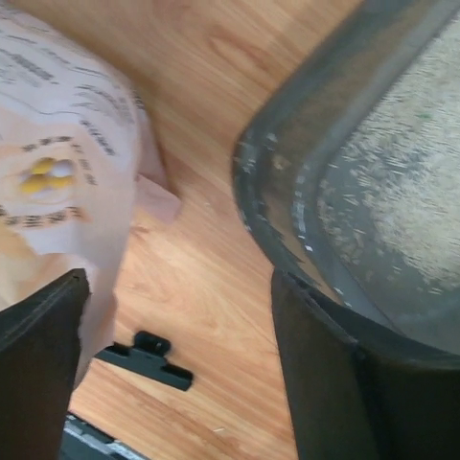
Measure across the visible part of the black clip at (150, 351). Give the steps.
Real size ≈ 4.1 cm
Edge pixels: (141, 375), (156, 336)
Size in the image = √((156 − 141)² + (375 − 336)²) = 42 px
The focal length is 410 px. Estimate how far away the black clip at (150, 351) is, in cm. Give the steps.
Distance from the camera = focal length × real size ÷ size in the image = 410 × 4.1 ÷ 42 = 40.0 cm
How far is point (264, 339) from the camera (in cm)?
37.7
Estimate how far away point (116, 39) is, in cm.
29.9
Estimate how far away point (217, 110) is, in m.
0.312
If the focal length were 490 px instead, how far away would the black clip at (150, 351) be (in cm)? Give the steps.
Distance from the camera = focal length × real size ÷ size in the image = 490 × 4.1 ÷ 42 = 47.8 cm
